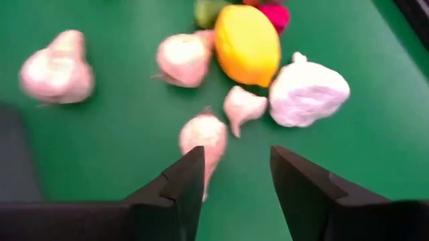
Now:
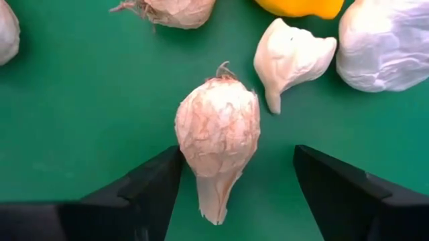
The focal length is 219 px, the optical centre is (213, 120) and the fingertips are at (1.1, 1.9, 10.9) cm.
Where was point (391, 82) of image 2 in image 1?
[296, 121]
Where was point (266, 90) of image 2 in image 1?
[230, 122]
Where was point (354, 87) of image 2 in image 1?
[278, 124]
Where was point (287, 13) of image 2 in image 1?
[242, 82]
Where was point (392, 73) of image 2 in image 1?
[294, 116]
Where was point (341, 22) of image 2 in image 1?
[269, 90]
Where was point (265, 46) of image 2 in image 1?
[229, 99]
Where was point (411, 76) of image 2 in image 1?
[305, 118]
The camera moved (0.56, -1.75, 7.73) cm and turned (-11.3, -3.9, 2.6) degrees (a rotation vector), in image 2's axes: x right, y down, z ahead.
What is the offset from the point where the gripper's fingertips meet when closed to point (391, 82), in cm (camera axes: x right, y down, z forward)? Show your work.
Same point in image 1: (296, 121)
Lens distortion: small
With the camera's turn undone = (296, 121) rotated by (11.3, 3.9, -2.6) degrees = (314, 72)
Disparity in x = 314 - 391 = -77 px
Pixels from centre = 314 - 213 = 101 px
Depth = (focal length * move right - pixels from centre * move ahead) / disparity = (219 * 0.56 - 101 * 7.73) / (-77) = (122.64 - 780.73) / (-77) = -658.09 / (-77) = 8.5 cm
Right of the camera: about 7.1 cm
Down from the camera: about -1.5 cm
Offset = (right, down, depth) - fingertips = (7.1, -1.5, 8.5) - (1.1, 1.9, 10.9) = (6.0, -3.4, -2.4) cm
Would the fingertips close on that exact spot? no
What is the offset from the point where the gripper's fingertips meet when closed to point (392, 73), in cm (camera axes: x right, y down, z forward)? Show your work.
Same point in image 1: (294, 116)
Lens distortion: small
With the camera's turn undone = (294, 116) rotated by (11.3, 3.9, -2.6) degrees = (313, 67)
Disparity in x = 313 - 392 = -79 px
Pixels from centre = 313 - 213 = 100 px
Depth = (focal length * move right - pixels from centre * move ahead) / disparity = (219 * 0.56 - 100 * 7.73) / (-79) = (122.64 - 773) / (-79) = -650.36 / (-79) = 8.2 cm
Right of the camera = (x - centre x) * depth / focal length = (392 - 213) * 8.2 / 219 = 6.7 cm
Down from the camera = (y - centre y) * depth / focal length = (73 - 120) * 8.2 / 219 = -1.8 cm
Offset = (right, down, depth) - fingertips = (6.7, -1.8, 8.2) - (1.1, 1.9, 10.9) = (5.6, -3.7, -2.7) cm
Would the fingertips close on that exact spot? no
